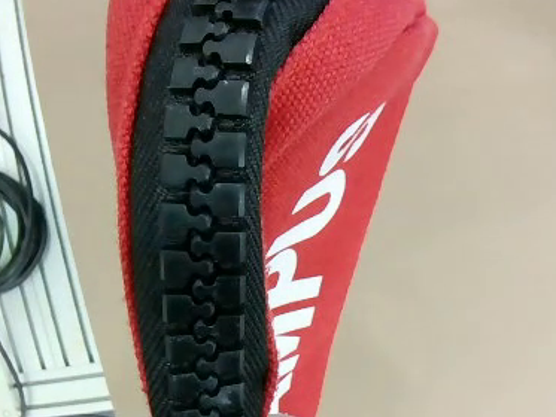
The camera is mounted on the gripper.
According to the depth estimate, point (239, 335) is 80 mm from the camera.
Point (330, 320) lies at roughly 143 mm from the camera.
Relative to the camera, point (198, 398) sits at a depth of 81 mm.
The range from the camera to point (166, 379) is 81 mm.
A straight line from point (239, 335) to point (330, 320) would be 68 mm long.
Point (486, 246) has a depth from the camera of 430 mm.
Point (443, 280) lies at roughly 431 mm from the camera.
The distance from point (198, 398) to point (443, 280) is 381 mm.
